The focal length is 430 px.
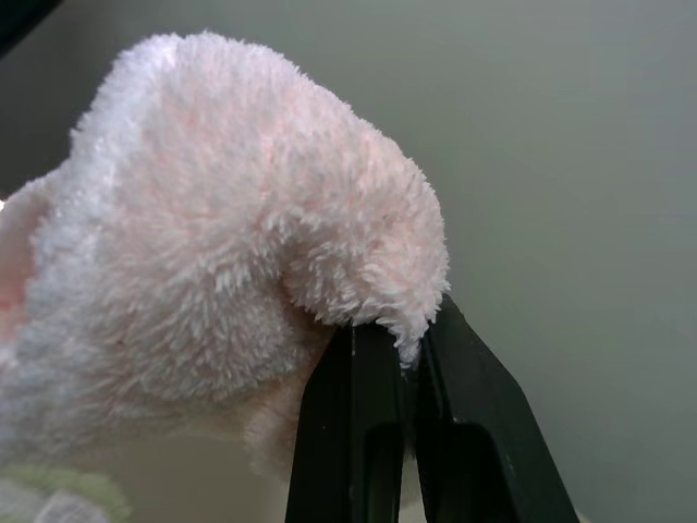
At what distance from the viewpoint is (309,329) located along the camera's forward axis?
7.9cm

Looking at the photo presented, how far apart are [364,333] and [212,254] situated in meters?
0.027

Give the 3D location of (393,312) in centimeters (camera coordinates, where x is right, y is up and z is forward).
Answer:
(0.7, -0.8, 7.1)

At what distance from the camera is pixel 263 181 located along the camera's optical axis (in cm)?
6.5

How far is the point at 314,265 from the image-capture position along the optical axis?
0.072 m

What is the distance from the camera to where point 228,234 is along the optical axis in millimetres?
64

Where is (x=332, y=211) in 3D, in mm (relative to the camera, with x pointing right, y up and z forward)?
(-3, 8, 69)

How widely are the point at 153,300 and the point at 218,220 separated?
0.048 feet

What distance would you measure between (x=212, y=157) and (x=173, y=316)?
24 mm

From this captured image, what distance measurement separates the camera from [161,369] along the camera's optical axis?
66 mm

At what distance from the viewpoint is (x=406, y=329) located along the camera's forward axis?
71 mm

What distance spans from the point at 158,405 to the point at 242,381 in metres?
0.014

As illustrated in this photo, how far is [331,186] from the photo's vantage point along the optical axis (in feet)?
0.225

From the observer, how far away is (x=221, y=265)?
0.064 metres

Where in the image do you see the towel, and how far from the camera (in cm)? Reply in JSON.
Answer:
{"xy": [219, 283], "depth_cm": 6.5}
